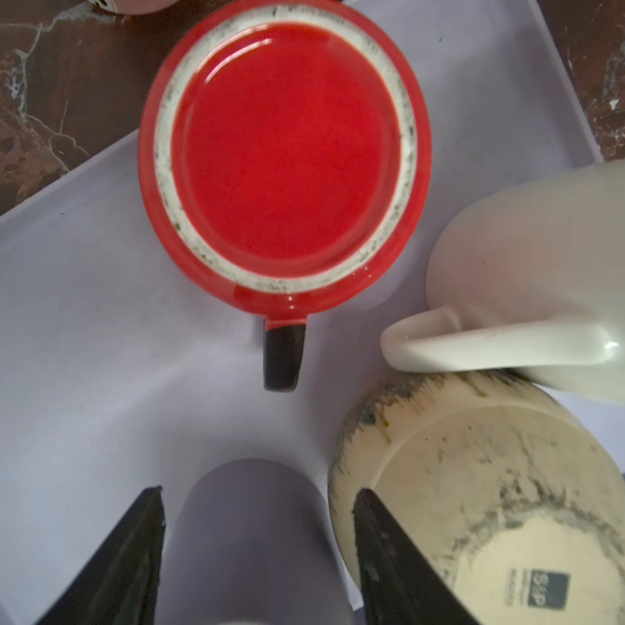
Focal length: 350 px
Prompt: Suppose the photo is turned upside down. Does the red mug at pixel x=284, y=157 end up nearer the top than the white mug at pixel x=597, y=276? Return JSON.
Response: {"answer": "no"}

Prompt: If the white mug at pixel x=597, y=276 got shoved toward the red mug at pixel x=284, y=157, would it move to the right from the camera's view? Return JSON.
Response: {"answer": "no"}

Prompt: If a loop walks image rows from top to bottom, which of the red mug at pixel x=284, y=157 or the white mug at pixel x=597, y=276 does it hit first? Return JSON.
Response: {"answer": "the red mug"}

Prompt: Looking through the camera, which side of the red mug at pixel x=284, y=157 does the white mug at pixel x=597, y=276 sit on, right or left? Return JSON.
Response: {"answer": "right"}

